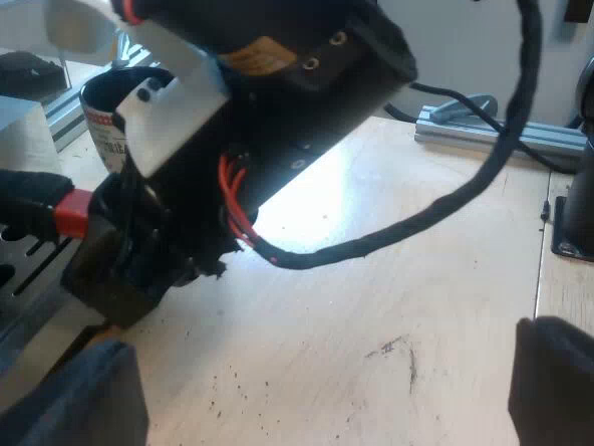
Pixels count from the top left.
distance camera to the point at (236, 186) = 9.3 inches
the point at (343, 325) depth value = 16.8 inches
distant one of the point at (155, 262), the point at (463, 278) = the point at (463, 278)
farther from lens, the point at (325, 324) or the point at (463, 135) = the point at (463, 135)
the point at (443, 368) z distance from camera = 15.6 inches
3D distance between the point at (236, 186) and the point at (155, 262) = 2.2 inches
